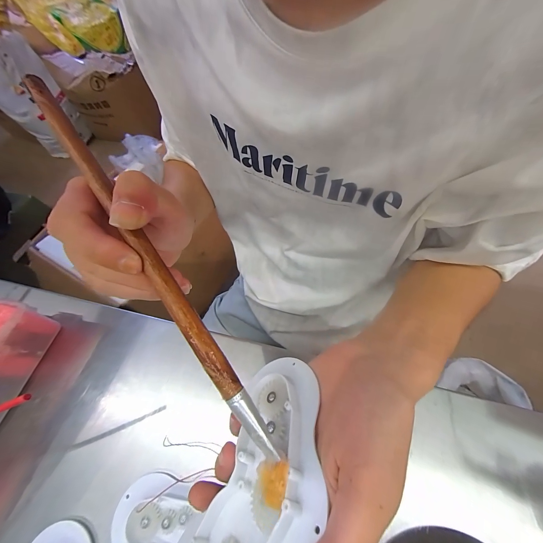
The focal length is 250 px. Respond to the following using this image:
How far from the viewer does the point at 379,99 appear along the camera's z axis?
152 mm

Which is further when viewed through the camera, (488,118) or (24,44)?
(24,44)

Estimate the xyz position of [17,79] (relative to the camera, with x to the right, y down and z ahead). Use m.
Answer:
(-1.376, -1.044, 1.336)

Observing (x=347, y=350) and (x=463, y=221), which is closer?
(x=347, y=350)

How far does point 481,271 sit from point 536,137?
0.135m

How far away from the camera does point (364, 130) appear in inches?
6.77

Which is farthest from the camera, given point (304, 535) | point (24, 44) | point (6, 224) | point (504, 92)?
point (24, 44)

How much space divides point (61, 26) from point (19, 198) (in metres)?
1.572

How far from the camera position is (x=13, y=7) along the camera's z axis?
158.5 centimetres

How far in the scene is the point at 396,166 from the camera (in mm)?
191

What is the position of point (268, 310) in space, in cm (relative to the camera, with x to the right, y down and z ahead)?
(-0.6, 6.8, 43.3)

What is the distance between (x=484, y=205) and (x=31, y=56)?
227.6 centimetres

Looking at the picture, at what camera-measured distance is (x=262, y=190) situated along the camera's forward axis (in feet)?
0.993

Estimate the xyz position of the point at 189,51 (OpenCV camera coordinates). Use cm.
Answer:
(-6.9, -18.4, 20.5)

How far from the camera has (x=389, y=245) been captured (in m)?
0.285

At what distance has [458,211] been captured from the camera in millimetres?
209

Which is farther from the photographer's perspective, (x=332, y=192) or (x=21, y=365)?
(x=21, y=365)

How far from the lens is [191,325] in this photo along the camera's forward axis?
0.135 meters

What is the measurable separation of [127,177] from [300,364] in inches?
6.52

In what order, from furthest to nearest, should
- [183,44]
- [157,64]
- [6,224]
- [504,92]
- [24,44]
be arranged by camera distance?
[24,44]
[6,224]
[157,64]
[183,44]
[504,92]

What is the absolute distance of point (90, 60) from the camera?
1.465 meters

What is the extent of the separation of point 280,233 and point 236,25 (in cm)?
22.9

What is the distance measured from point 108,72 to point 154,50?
164.4 centimetres
